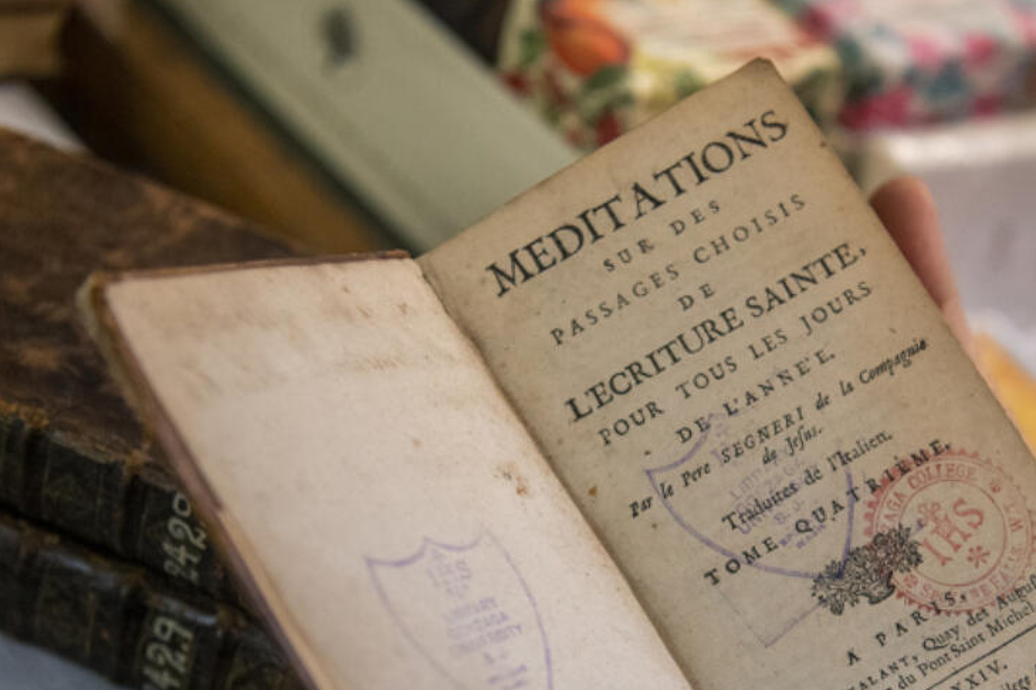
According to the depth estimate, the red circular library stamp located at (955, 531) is 14.3 inches from the camera.
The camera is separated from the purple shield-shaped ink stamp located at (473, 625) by 12.3 inches.
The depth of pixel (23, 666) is 16.4 inches.
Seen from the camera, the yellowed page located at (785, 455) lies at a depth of 14.1 inches.
